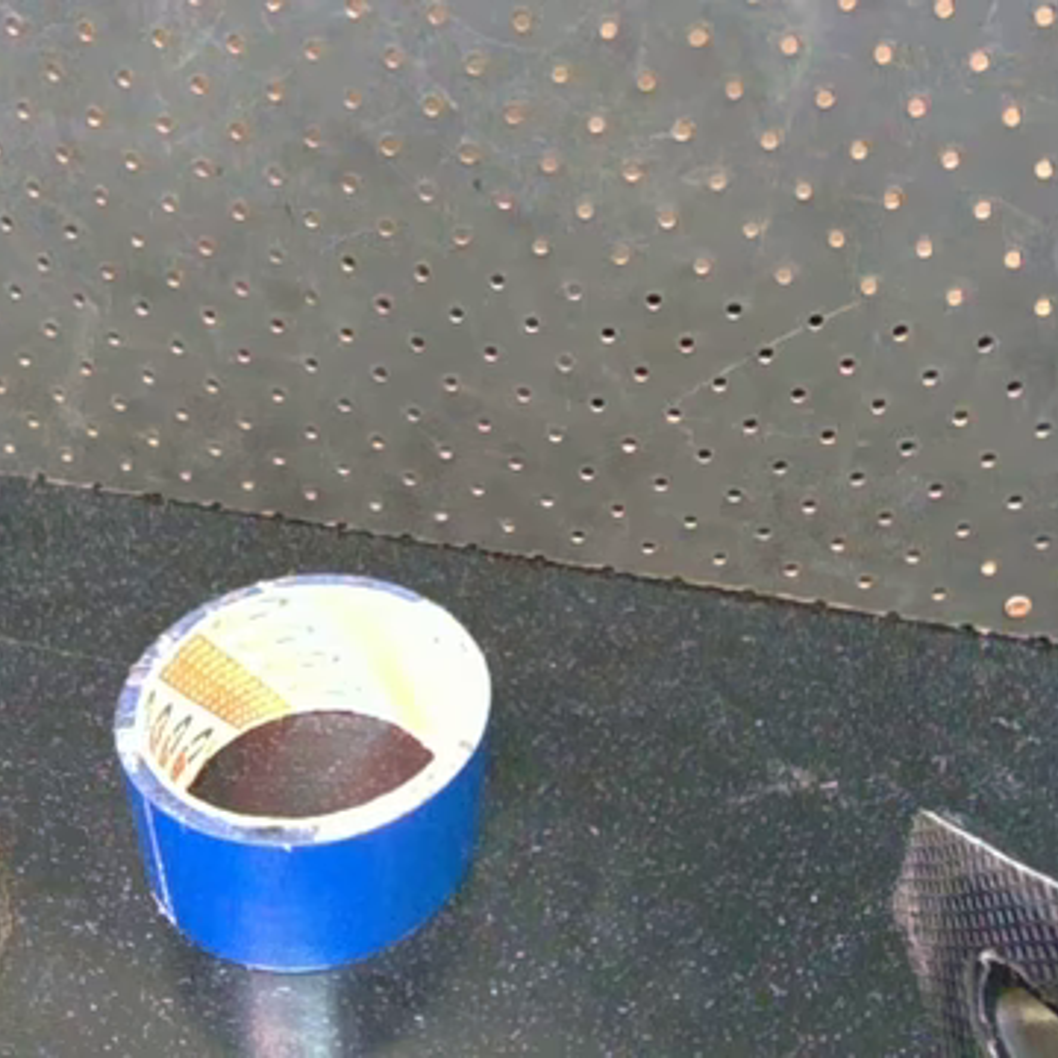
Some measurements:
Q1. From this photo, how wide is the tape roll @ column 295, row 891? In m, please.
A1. 0.080

